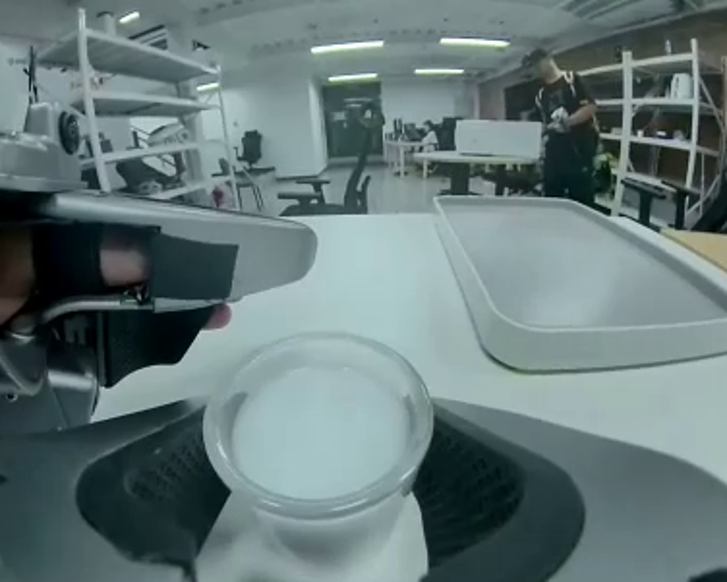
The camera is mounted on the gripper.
the spot at (397,111) camera distance: 5.25 m
the spot at (457,57) camera distance: 4.77 m
the spot at (194,138) camera distance: 2.77 m
the spot at (290,70) camera distance: 4.66 m
